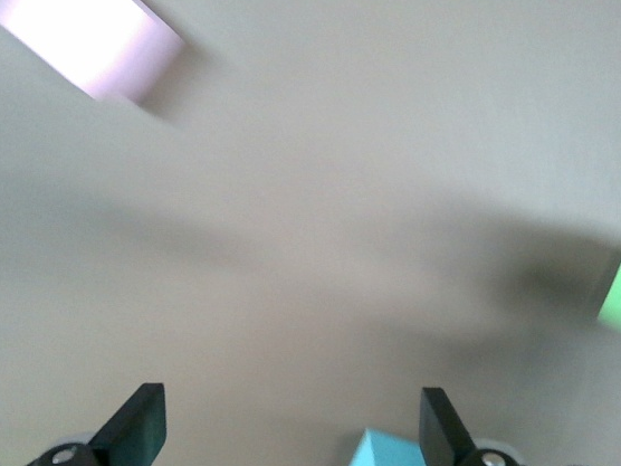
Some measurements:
[request] Which is nearer to the camera, would you say: the surface at 289,395 or the pink cube seen at 86,34?
[reply] The pink cube seen at 86,34.
[request] How far is the surface at 564,123 located from the pink cube seen at 86,34? A rough figure will do.
[reply] 333mm.
[request] Which is closer: the surface at 70,400, the surface at 564,123?
[reply] The surface at 564,123.
[request] Let me know the depth of the surface at 581,266. A rough figure will do.
[reply] 352mm.
[request] Find the depth of the surface at 517,369. A rough figure will do.
[reply] 373mm.
